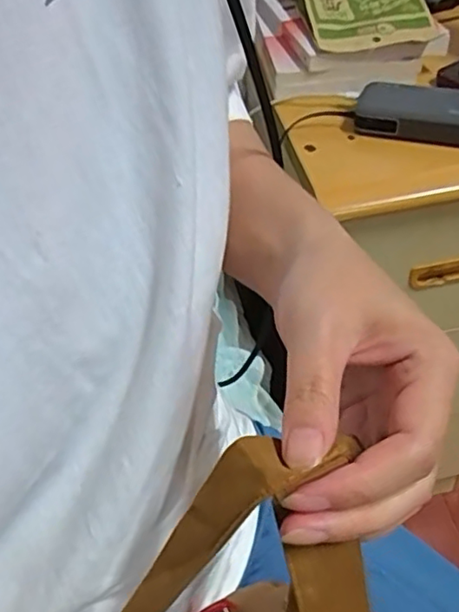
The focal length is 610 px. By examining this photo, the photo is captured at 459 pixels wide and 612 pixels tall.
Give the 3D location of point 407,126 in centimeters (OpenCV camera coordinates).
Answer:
(18.8, -18.9, 65.1)

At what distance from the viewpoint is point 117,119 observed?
23.6 centimetres

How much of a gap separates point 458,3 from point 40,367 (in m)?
0.924

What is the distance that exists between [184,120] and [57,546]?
0.646 feet

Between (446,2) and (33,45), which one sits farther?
(446,2)

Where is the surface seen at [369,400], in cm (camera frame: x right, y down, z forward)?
(5.9, 4.0, 25.4)

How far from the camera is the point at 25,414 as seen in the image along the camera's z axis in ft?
0.769

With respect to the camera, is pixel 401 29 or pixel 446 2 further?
pixel 446 2

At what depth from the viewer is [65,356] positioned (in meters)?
0.241

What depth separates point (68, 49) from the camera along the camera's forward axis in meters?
0.215

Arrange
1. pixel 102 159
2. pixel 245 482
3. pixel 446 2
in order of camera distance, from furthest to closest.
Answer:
pixel 446 2 → pixel 102 159 → pixel 245 482

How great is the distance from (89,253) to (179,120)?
0.061m

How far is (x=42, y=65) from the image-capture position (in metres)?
0.209

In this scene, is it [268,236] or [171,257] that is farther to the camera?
[268,236]

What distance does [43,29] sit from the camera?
20.7 cm

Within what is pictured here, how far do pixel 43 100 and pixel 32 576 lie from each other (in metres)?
0.212

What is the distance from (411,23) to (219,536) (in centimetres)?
69.6

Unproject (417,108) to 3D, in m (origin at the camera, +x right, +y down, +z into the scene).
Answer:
(0.203, -0.211, 0.662)

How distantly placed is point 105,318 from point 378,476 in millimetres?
126

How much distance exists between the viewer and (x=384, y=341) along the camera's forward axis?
0.231 metres

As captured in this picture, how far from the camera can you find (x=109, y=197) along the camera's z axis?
0.787 feet

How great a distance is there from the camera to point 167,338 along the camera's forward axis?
0.839ft

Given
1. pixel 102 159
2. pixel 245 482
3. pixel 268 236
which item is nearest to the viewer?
pixel 245 482
